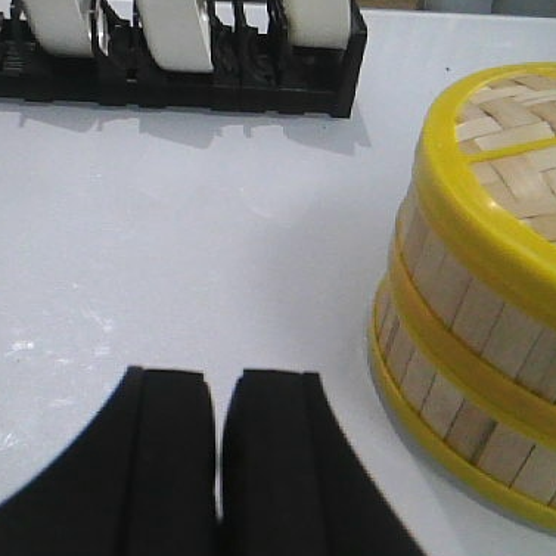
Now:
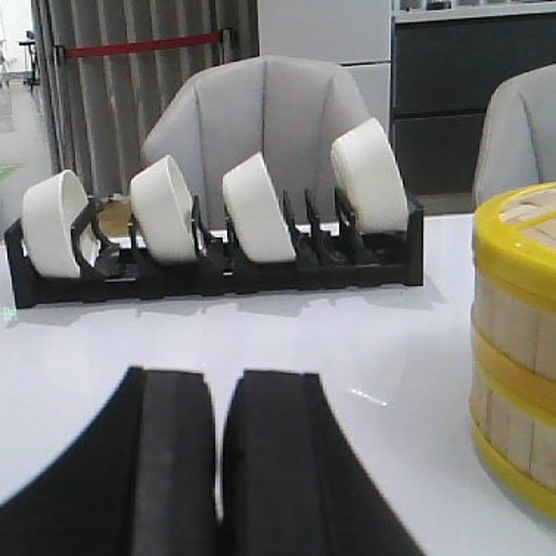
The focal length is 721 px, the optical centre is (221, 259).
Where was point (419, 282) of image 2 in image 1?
[346, 114]
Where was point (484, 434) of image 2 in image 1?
[382, 352]
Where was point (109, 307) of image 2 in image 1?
out of view
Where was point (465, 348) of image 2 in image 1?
[380, 215]
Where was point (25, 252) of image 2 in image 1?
out of view
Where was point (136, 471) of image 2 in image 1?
on the gripper
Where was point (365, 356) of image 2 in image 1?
[273, 214]
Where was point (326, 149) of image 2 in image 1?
out of view
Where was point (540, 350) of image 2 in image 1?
[463, 313]
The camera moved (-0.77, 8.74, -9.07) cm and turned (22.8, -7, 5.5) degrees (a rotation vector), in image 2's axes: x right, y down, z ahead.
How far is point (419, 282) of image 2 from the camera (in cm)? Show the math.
Same point in image 1: (346, 114)
Lens distortion: small
Without the rotation = (346, 114) rotated by (-22.8, 7, -5.5) degrees = (439, 389)
Parallax in y = 389 - 282 = 107 px
Pixels from centre = 389 - 259 = 130 px
Depth = (focal length * move down - pixels from centre * move ahead) / parallax = (721 * 8.74 - 130 * (-9.07)) / 107 = (6301.54 - (-1179.1)) / 107 = 7480.64 / 107 = 69.9 cm
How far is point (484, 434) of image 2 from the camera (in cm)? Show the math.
Same point in image 1: (382, 352)
Lens distortion: small
Without the rotation = (382, 352) rotated by (-22.8, 7, -5.5) degrees = (535, 664)
Parallax in y = 664 - 434 = 230 px
Pixels from centre = 664 - 259 = 405 px
Depth = (focal length * move down - pixels from centre * move ahead) / parallax = (721 * 8.74 - 405 * (-9.07)) / 230 = (6301.54 - (-3673.35)) / 230 = 9974.89 / 230 = 43.4 cm
